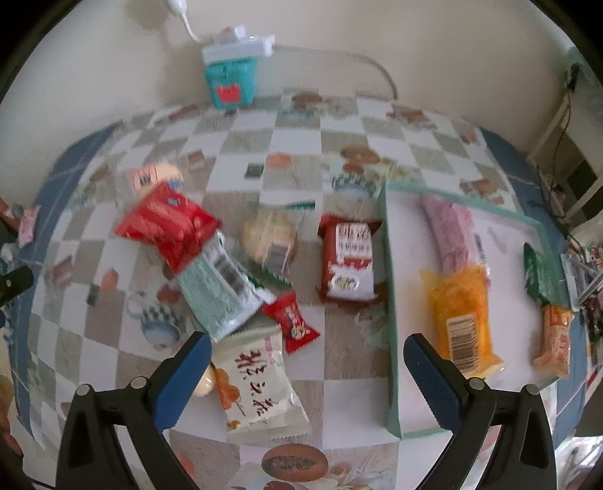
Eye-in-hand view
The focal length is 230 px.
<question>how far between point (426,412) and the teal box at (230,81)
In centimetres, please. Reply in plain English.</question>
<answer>I get 48.5 centimeters.</answer>
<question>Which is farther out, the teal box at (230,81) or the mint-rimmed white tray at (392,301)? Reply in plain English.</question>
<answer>The farther one is the teal box.</answer>
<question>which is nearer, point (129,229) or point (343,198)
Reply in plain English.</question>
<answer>Point (129,229).</answer>
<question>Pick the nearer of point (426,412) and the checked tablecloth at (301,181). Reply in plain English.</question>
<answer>That would be point (426,412).</answer>
